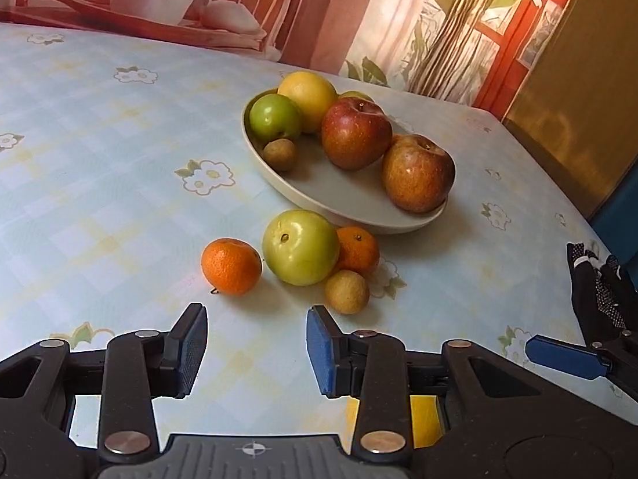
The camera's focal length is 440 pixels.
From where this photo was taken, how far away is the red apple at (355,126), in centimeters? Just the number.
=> 33.6
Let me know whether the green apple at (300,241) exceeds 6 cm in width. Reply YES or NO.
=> NO
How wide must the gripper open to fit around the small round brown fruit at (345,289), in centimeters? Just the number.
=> 2.7
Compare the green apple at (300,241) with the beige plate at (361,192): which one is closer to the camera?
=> green apple
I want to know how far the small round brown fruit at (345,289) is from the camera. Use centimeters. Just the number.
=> 25.7
